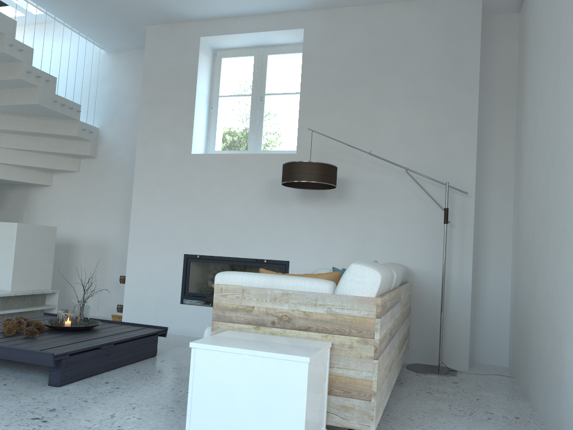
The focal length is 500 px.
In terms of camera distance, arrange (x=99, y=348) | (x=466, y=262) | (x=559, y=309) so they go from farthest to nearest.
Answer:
(x=466, y=262) → (x=99, y=348) → (x=559, y=309)

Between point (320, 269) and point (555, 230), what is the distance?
6.72 feet

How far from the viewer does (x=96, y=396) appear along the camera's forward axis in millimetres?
2804

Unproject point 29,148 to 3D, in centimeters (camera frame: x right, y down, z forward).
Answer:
(-302, -86, 583)

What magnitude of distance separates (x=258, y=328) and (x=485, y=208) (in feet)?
9.92

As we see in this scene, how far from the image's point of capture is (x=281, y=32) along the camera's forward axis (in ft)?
16.1

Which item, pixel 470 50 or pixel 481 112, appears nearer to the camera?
pixel 470 50

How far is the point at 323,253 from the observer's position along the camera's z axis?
180 inches

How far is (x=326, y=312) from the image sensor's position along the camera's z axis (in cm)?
223

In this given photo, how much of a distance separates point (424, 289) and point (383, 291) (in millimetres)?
1973

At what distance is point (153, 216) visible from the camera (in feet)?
16.9

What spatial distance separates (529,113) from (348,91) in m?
1.57

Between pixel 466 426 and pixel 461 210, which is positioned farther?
pixel 461 210

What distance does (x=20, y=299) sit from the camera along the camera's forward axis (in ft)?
16.2

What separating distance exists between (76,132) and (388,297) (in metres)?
4.65

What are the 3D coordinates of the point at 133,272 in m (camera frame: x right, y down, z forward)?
(-1.59, 0.53, 5.16)

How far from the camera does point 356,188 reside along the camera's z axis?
178 inches

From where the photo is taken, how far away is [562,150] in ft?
8.62

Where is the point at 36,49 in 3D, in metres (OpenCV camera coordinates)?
(-3.28, -2.25, 6.49)

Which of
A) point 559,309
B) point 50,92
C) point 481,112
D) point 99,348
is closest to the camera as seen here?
point 559,309

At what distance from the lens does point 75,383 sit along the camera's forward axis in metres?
3.03

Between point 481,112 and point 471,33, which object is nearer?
point 471,33

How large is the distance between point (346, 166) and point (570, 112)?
2254 mm
